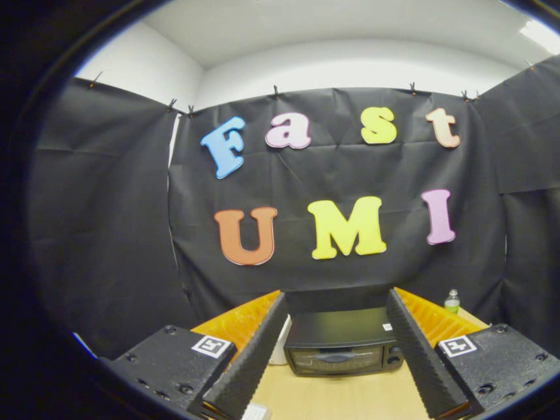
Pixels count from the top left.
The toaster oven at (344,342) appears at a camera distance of 17 inches.
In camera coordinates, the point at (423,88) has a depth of 37 inches.
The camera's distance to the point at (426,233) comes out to 32 inches.
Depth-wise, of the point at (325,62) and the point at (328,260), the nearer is the point at (328,260).
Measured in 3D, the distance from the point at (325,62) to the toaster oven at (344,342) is 70 inches.
